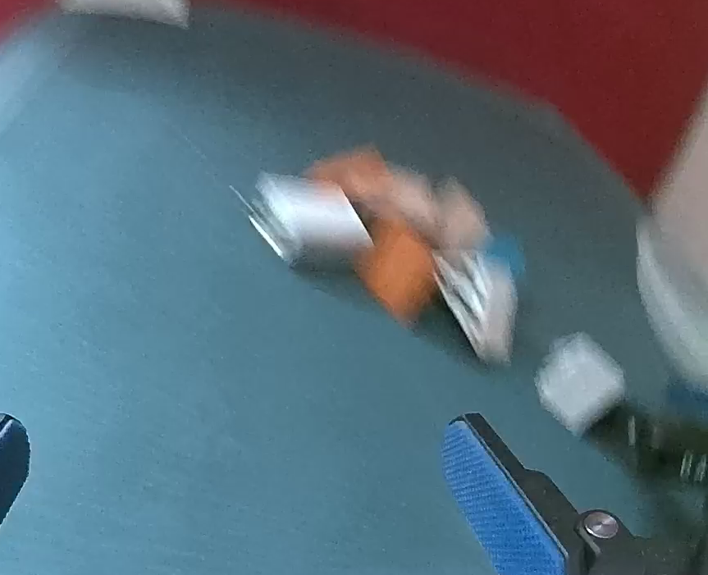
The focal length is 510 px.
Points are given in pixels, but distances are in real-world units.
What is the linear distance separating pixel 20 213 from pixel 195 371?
11.0 cm

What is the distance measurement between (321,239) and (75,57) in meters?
0.24

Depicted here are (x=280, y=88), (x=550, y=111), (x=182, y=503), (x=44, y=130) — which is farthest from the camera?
(x=550, y=111)

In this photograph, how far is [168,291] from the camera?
19.7 cm

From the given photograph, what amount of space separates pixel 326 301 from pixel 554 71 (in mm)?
672

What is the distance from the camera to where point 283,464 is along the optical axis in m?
0.17

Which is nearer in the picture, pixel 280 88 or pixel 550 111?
pixel 280 88

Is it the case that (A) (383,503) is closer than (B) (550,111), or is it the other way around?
(A) (383,503)

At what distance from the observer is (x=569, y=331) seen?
1.039 ft

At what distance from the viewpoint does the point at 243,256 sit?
23.0 centimetres

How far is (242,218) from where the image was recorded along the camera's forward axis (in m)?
0.25

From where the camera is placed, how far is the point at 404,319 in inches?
9.78

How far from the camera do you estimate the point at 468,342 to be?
259mm

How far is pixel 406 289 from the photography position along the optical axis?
24.3 cm

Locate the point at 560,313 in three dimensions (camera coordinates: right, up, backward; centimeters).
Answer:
(14.4, -2.0, -32.8)

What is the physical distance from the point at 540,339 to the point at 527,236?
4.54 inches

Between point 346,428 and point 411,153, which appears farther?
point 411,153

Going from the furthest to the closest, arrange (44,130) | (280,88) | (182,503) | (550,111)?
(550,111)
(280,88)
(44,130)
(182,503)

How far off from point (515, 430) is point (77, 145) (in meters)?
0.27

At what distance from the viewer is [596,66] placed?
712 millimetres

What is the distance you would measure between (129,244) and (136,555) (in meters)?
0.13

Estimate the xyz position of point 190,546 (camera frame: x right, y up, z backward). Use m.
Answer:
(-0.044, -0.079, -0.132)

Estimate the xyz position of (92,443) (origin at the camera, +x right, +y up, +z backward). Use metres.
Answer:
(-0.080, -0.051, -0.139)
